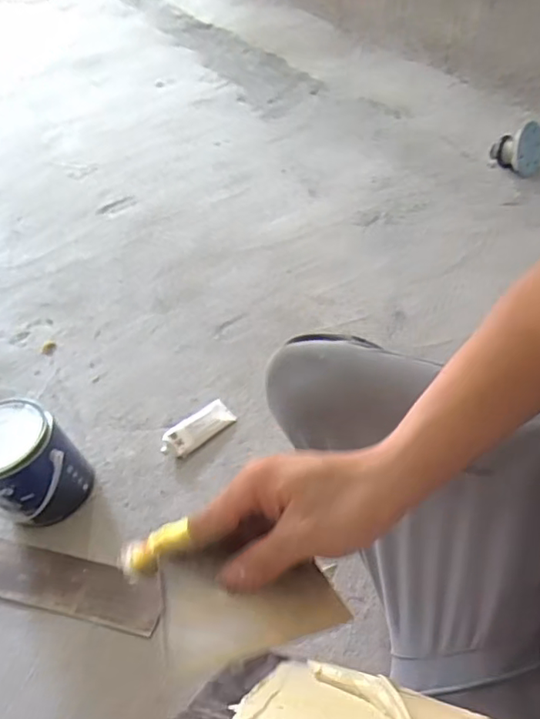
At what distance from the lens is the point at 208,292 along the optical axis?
1.29 m

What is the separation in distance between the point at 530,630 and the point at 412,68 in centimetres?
182.2

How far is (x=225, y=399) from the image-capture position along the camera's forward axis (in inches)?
42.33

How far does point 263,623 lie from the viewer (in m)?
0.29

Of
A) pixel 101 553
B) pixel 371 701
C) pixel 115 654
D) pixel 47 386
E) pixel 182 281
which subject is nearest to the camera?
pixel 371 701

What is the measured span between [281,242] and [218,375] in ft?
1.37

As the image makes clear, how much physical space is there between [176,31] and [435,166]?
1.11m

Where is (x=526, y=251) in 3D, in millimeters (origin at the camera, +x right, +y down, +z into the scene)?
(564, -229, 1217)

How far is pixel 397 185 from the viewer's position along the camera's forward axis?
1.47 m

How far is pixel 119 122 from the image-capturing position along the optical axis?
1832mm

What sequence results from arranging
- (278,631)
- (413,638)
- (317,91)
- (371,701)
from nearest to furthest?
(371,701), (278,631), (413,638), (317,91)

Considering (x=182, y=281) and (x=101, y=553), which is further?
(x=182, y=281)

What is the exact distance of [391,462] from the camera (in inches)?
12.16

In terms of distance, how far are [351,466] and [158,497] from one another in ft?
2.33

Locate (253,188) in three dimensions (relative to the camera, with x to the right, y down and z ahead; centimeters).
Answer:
(-2.8, -41.0, 151.5)

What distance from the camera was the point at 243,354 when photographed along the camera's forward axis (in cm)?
113.1

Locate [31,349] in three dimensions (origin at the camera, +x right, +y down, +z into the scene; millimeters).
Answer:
(-474, -4, 1250)

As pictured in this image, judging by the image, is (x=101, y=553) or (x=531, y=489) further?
(x=101, y=553)

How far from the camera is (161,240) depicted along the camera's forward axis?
4.731 ft

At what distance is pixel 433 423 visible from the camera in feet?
1.06

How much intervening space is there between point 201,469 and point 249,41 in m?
1.64

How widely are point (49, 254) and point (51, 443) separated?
67.5 centimetres

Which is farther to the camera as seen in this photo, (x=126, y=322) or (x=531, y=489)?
(x=126, y=322)
